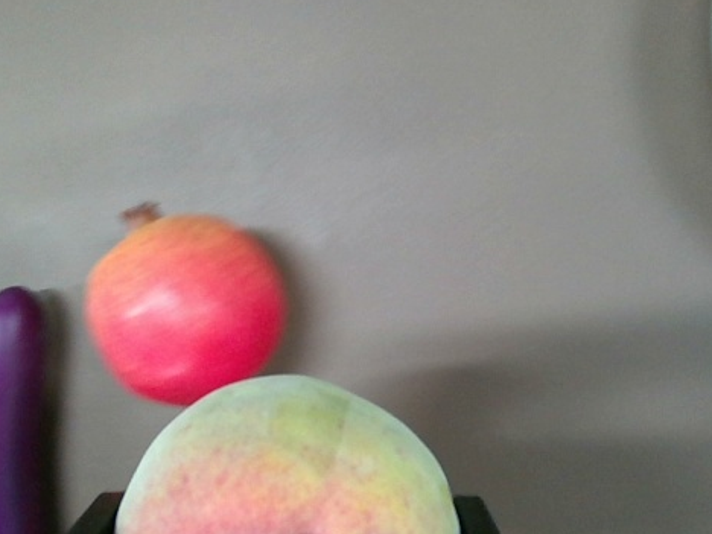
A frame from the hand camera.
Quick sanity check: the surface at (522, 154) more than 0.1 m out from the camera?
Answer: Yes.
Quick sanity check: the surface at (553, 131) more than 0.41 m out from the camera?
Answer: No.
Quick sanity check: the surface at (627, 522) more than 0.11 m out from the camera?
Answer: Yes.
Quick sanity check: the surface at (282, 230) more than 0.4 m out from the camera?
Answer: No.
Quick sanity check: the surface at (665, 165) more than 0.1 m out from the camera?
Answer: Yes.
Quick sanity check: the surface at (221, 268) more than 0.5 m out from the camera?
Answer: No.
